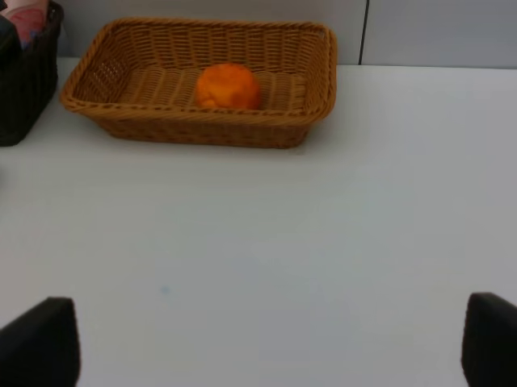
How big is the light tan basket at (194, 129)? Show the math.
Physical size ≈ 29.7 cm
Edge pixels: (67, 79), (336, 86)
Apparent size = sqrt((336 - 67)^2 + (86 - 79)^2) = 269 px
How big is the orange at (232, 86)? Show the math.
Physical size ≈ 7.2 cm
Edge pixels: (195, 86), (259, 86)
Apparent size = 259 - 195 = 64 px
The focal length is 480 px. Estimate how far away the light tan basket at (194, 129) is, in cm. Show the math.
Depth = focal length * physical size / apparent size = 480 * 29.7 / 269 = 53.0 cm
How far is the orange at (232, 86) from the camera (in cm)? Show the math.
Depth = focal length * physical size / apparent size = 480 * 7.2 / 64 = 54.0 cm
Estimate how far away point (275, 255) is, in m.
0.459
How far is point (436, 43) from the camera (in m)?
0.640
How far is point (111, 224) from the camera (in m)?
0.489
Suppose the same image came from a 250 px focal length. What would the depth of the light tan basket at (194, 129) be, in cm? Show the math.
Depth = focal length * physical size / apparent size = 250 * 29.7 / 269 = 27.6 cm
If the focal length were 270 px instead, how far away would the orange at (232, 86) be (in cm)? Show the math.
Depth = focal length * physical size / apparent size = 270 * 7.2 / 64 = 30.4 cm
